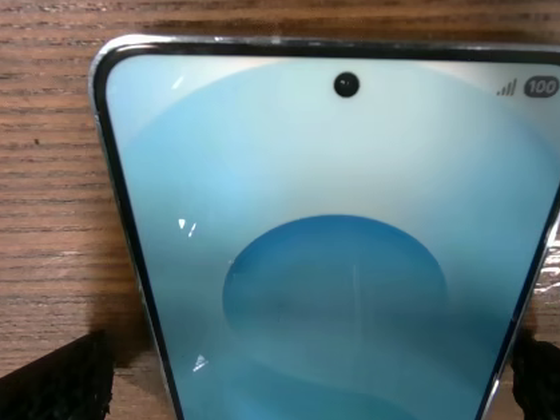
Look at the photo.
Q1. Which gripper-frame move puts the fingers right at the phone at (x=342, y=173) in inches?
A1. 0.2 right, 1.9 up, 0.3 back

